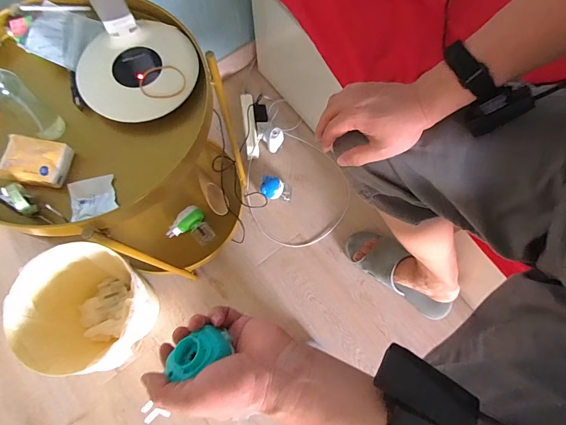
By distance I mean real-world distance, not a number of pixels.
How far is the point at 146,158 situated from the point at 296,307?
0.501 meters

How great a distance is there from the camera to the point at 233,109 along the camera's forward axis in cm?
106.0

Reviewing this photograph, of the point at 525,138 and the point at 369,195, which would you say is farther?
the point at 369,195

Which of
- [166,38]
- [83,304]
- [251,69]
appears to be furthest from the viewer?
[251,69]

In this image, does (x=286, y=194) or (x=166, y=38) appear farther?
(x=286, y=194)

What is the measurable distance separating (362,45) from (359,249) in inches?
19.17

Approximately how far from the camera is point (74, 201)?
1.463 feet

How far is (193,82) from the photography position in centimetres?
48.9

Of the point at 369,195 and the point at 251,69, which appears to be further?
the point at 251,69

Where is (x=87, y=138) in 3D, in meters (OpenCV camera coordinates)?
(-0.322, -0.121, 0.574)

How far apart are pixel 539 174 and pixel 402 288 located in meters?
0.463

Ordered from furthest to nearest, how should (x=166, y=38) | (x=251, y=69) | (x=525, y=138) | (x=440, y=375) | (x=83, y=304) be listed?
(x=251, y=69)
(x=83, y=304)
(x=166, y=38)
(x=525, y=138)
(x=440, y=375)

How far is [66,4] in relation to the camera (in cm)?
53.1

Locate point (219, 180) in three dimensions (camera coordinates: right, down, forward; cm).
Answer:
(-16.1, -8.0, 87.7)

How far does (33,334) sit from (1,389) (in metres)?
0.283

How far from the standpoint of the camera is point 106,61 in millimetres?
488

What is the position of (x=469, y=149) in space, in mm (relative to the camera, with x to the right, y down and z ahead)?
(242, -81, 443)

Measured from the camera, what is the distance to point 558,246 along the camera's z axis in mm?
406

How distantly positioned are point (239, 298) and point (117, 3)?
2.171 ft

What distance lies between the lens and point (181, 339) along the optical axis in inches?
13.03

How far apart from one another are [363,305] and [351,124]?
56.2 cm

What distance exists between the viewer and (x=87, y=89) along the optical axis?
472 millimetres

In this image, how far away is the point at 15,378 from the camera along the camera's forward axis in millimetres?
813
